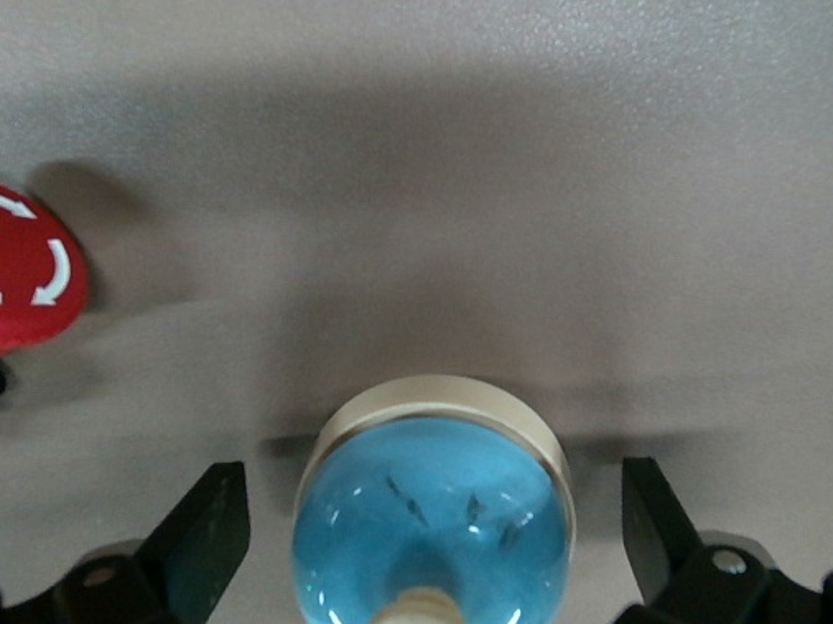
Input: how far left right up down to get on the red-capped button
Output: Left: 8 centimetres and up: 6 centimetres.
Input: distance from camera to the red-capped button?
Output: 12 centimetres.
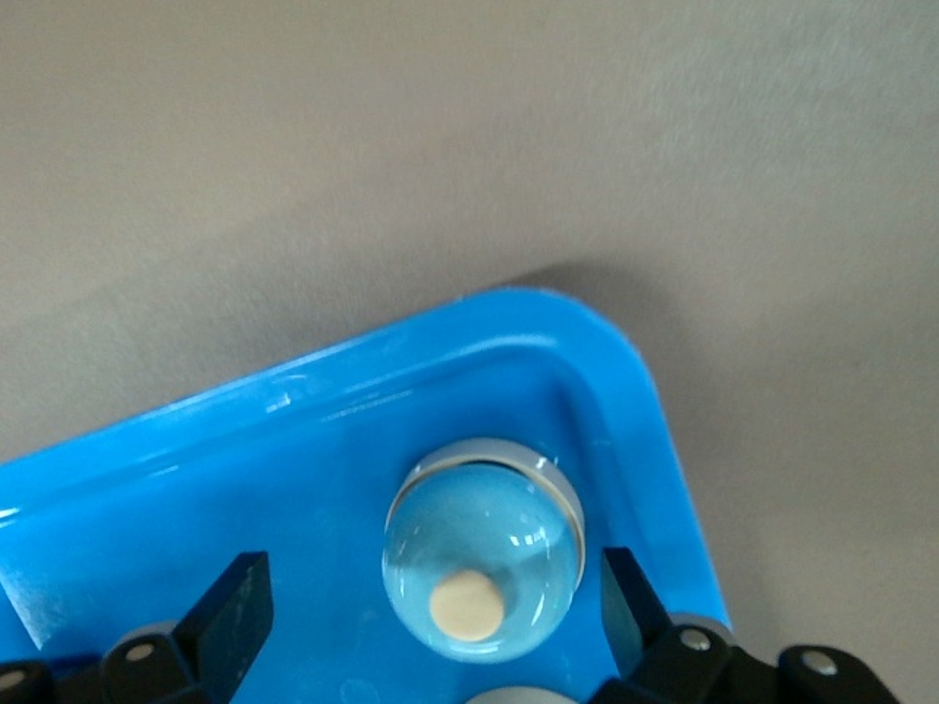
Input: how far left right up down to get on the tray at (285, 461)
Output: Left: 5 centimetres and up: 2 centimetres.
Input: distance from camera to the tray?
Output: 20 centimetres.
